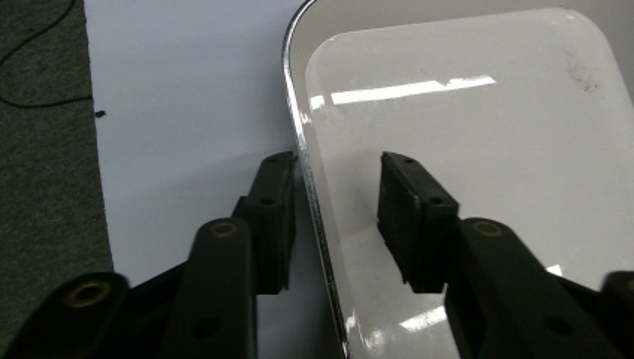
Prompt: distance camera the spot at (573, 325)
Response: 4.8 centimetres or so.

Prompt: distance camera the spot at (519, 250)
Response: 6.3 centimetres or so.

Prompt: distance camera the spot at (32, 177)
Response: 65.8 centimetres or so.

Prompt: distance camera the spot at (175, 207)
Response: 10.7 centimetres or so.

